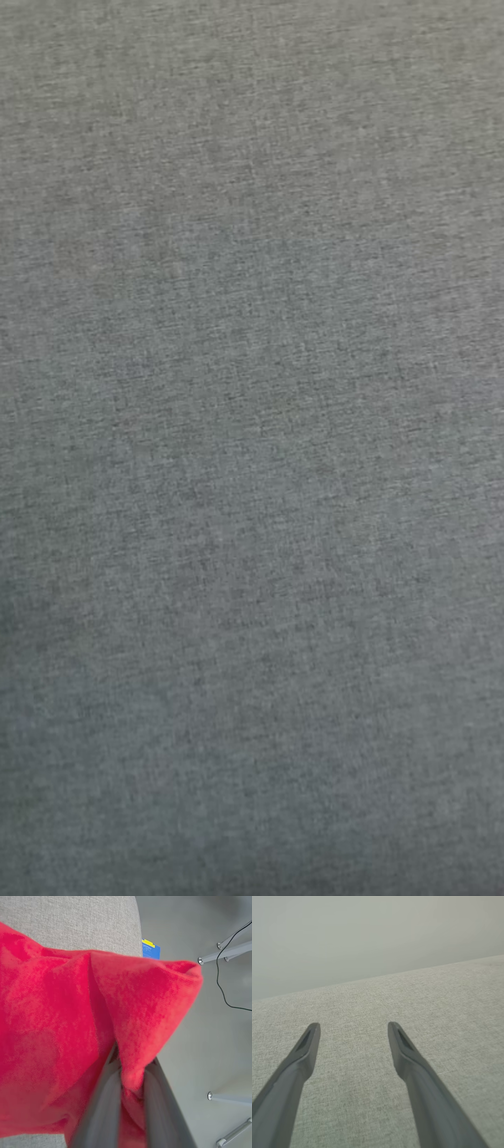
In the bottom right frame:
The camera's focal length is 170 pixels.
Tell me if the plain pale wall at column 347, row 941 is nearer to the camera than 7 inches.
No.
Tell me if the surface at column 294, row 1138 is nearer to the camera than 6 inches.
Yes.
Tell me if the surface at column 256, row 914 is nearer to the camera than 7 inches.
No.
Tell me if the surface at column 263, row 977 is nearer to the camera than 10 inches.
No.
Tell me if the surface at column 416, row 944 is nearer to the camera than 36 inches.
Yes.
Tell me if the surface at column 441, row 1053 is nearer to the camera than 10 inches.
Yes.
